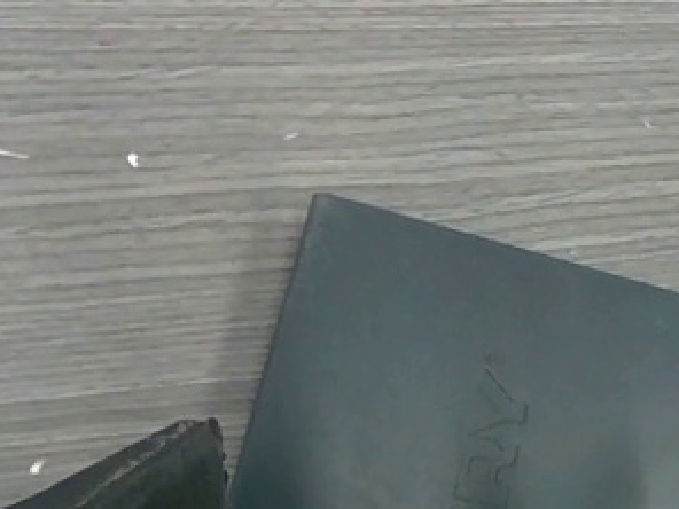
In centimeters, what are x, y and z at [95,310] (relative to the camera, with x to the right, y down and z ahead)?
(-5.3, 1.3, 23.3)

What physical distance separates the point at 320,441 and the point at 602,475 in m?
0.059

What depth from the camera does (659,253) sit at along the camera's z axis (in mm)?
244

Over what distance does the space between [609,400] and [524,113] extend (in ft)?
0.271

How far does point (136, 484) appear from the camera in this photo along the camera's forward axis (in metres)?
0.122

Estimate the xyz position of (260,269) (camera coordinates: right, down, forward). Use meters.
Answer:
(-0.017, 0.004, 0.237)

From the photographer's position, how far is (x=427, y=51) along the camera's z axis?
257mm

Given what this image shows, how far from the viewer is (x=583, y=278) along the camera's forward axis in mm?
214

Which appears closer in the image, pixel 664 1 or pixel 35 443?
pixel 35 443

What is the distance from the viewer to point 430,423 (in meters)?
0.203

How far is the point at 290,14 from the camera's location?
0.257 m

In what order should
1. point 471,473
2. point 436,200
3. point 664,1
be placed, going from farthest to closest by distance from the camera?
point 664,1
point 436,200
point 471,473

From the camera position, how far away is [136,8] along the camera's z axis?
25.5 cm

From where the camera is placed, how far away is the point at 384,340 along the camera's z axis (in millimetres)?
208

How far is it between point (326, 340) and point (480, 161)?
2.72 inches

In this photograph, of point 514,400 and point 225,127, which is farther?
point 225,127

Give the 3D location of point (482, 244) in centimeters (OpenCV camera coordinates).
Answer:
(3.2, -0.2, 21.5)

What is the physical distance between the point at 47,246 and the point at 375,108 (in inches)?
3.24

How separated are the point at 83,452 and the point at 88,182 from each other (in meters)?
0.062

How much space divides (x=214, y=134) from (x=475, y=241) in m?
0.071

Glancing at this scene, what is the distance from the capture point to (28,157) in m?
0.243

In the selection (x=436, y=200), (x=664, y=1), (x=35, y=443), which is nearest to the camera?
(x=35, y=443)
